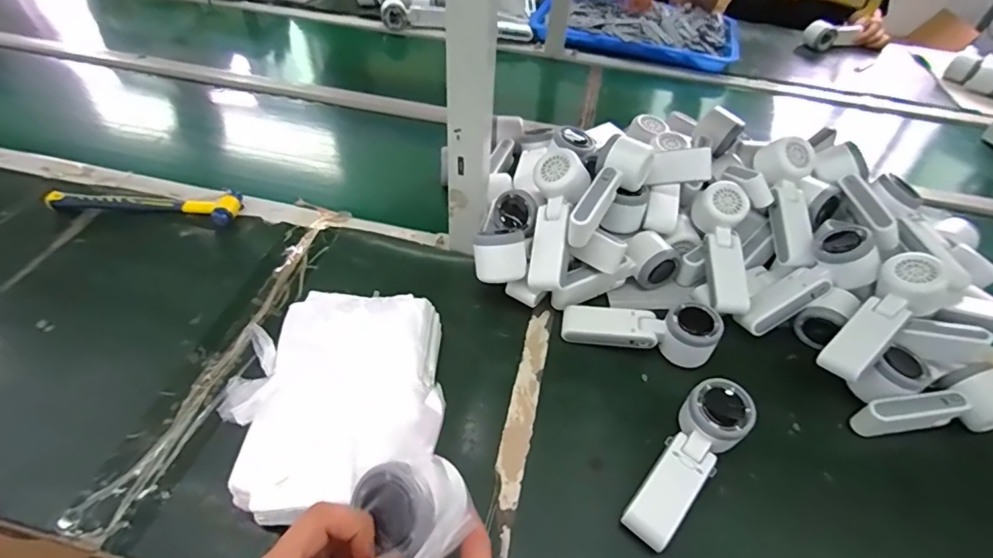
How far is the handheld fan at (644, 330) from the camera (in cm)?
56.3
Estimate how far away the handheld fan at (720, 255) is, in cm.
61.2
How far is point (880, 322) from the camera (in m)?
0.509
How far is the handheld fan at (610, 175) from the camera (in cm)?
58.9
